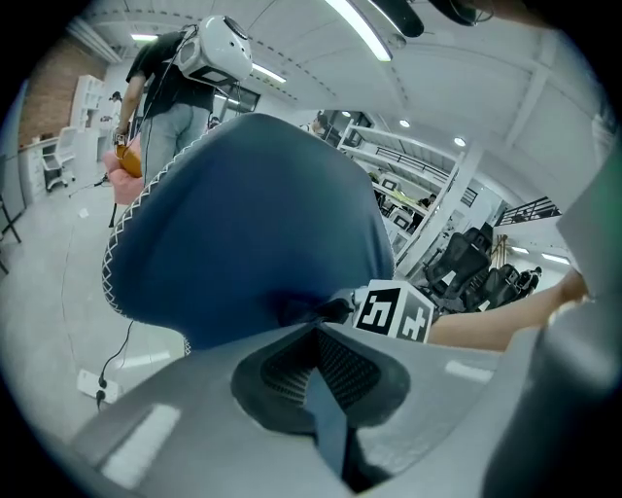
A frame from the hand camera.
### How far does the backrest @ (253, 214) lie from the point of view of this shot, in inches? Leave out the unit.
6.1

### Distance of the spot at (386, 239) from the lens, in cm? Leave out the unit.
29.4

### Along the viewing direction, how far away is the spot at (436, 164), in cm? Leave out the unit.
167.7

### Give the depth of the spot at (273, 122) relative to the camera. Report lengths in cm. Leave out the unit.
13.7

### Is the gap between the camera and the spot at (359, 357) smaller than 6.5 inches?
Yes

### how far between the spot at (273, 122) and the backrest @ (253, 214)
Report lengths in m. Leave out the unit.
0.114

